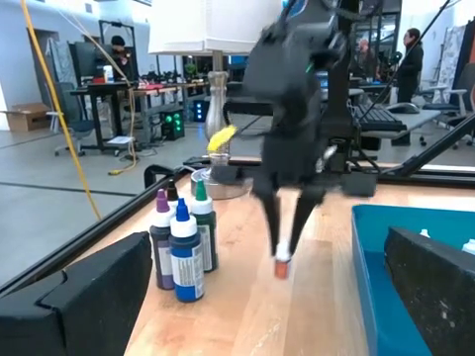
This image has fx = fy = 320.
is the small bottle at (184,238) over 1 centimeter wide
Yes
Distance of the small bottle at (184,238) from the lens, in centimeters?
33.3 centimeters
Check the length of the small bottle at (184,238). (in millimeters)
117 millimeters
